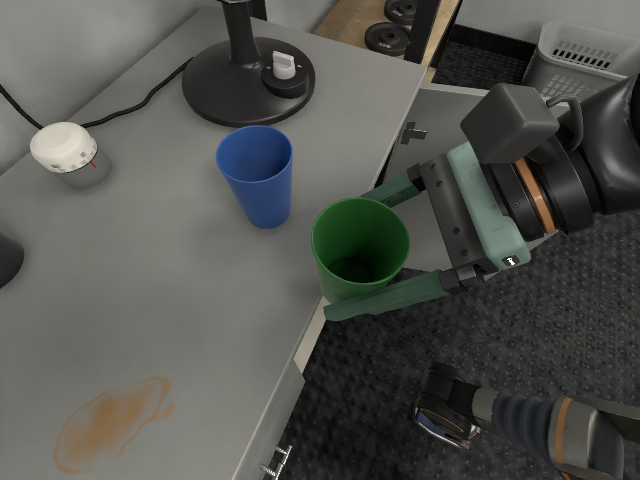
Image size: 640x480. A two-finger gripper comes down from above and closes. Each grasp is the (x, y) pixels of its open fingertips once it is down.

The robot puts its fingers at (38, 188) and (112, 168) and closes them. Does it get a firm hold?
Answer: No

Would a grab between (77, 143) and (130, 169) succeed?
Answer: No

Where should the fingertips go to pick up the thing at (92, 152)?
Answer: [[40, 176], [104, 138]]

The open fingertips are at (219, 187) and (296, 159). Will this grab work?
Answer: Yes

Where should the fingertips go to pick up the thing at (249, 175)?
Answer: [[216, 182], [300, 164]]

